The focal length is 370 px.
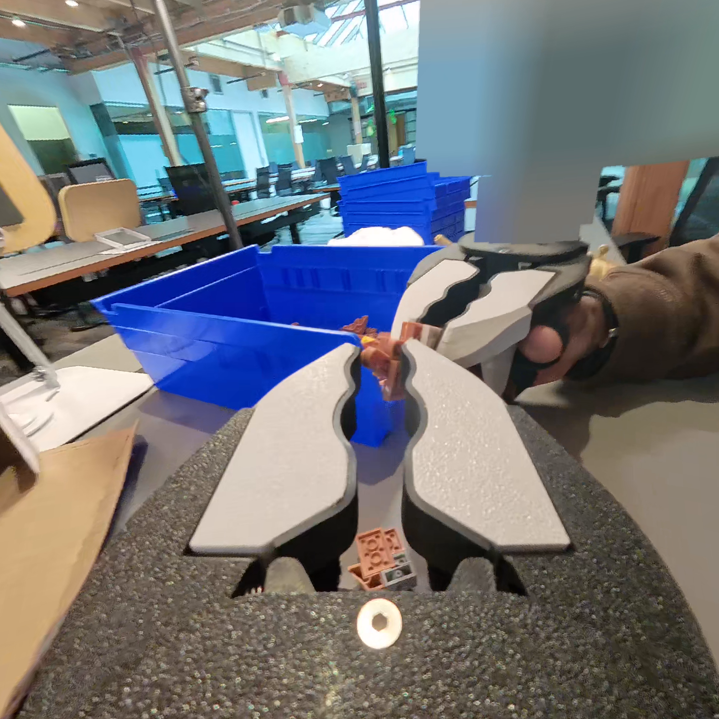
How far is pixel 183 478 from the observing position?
0.253 ft

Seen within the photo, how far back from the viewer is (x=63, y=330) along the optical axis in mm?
3309

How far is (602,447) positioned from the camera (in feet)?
0.801

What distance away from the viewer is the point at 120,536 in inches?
2.62

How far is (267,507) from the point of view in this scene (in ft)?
0.230

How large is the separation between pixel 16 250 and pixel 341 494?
1.615 ft

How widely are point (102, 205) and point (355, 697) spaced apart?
84.58 inches

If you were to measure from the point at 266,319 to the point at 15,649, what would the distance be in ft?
1.299

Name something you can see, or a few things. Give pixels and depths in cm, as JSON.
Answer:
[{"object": "blue bin", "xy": [211, 343], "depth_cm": 29.8}]

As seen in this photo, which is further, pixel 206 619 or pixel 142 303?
pixel 142 303

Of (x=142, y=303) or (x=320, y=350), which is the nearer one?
(x=320, y=350)

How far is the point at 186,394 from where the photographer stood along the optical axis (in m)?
0.376

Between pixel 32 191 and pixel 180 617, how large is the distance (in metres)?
0.528

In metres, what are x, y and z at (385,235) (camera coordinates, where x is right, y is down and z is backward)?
(0.059, -0.252, -0.759)

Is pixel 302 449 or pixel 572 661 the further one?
pixel 302 449

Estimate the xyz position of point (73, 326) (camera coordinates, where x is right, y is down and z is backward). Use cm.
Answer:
(-241.2, -26.9, -332.5)

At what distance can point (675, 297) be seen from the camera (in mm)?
254

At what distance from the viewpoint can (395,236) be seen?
744 millimetres
